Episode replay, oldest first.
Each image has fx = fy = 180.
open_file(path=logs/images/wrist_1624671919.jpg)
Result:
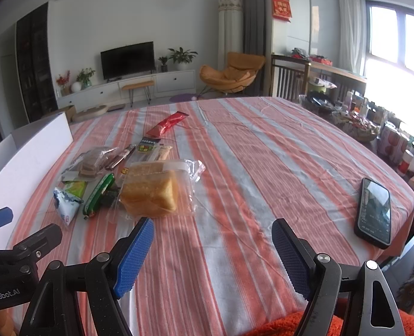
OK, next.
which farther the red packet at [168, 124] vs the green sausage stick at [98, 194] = red packet
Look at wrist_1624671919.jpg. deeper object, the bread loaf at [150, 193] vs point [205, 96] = point [205, 96]
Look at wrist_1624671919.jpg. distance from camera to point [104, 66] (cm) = 225.4
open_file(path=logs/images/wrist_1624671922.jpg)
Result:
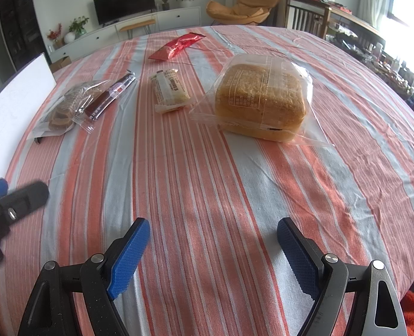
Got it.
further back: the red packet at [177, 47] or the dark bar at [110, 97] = red packet
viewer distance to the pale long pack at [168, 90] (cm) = 18.7
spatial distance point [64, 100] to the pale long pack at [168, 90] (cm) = 16.0
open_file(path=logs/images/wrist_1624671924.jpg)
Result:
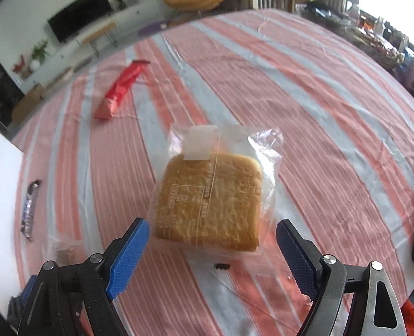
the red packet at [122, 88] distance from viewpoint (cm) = 25.0
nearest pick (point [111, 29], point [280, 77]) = point [280, 77]
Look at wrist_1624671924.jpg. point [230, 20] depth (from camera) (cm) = 37.2
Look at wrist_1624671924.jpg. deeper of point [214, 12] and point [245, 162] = point [214, 12]
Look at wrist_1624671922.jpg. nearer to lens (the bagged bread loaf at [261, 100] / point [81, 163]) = bagged bread loaf at [261, 100]
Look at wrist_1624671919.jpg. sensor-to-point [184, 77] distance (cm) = 259.4
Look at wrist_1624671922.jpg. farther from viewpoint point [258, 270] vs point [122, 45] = point [122, 45]
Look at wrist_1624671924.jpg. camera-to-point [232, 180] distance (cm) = 11.7
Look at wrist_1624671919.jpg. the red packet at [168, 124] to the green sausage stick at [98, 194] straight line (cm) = 26.8
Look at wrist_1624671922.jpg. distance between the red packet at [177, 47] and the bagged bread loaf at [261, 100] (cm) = 25.0
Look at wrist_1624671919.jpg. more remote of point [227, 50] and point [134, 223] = point [227, 50]
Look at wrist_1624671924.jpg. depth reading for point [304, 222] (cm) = 14.0
